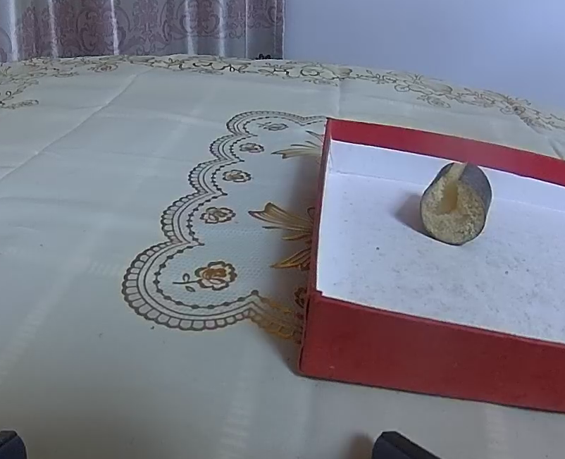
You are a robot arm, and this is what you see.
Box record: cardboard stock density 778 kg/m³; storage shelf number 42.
How far away does point x=385, y=111 sit from the point where this was shot? Tell me briefly. -> Somewhere near 46.4 cm.
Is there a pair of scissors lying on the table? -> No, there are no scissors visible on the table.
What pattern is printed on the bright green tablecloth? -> The tablecloth is cream rather than bright green, and it bears a brown and gold floral pattern with scalloped borders.
Is the distance from the camera to point x=368, y=249 greater than the distance to the tray near x=497, y=367? -> Yes.
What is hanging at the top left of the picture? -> A patterned curtain
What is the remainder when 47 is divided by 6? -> The remainder when 47 is divided by 6 is 5.
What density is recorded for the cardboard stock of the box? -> 778 kg/m³
